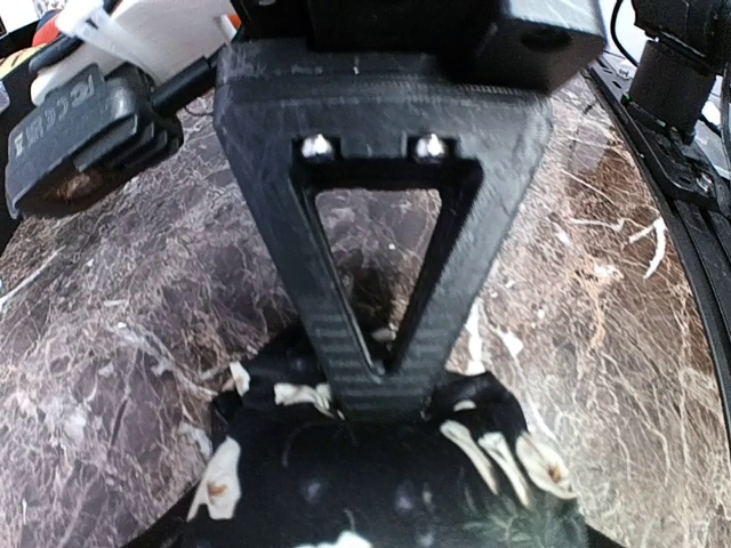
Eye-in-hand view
Of the marble table @ <594, 343> and the point at <248, 48>, the shallower in depth is the point at <248, 48>.
Between the point at <426, 57> and the point at <567, 361>, the more distant from the lens is the point at <567, 361>.
The real-world distance between the point at <355, 307> and the marble table @ <594, 343> is approximately 3.6 inches.
The image puts the point at <352, 493> at a depth of 2.4 inches.
The camera is separated from the point at <355, 307> by 5.5 inches.
The straight-line distance between the point at <567, 361> and the point at <248, 48> is 5.3 inches.
